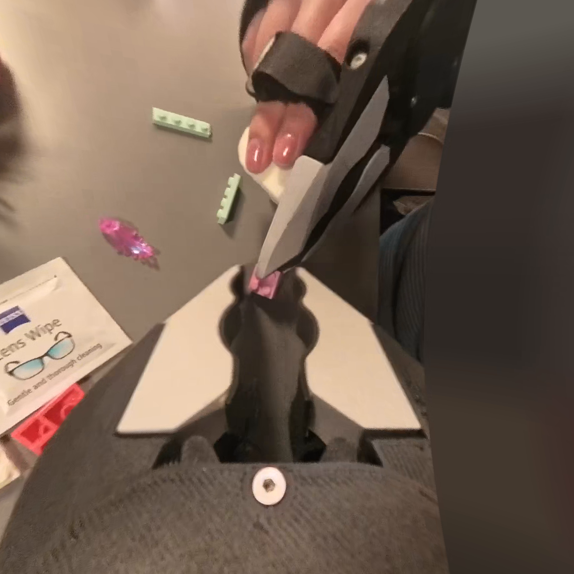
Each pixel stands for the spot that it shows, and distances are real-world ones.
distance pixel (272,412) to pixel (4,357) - 0.122 metres
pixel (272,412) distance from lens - 0.151 metres
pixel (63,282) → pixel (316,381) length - 0.120 metres
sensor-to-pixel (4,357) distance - 0.102 metres
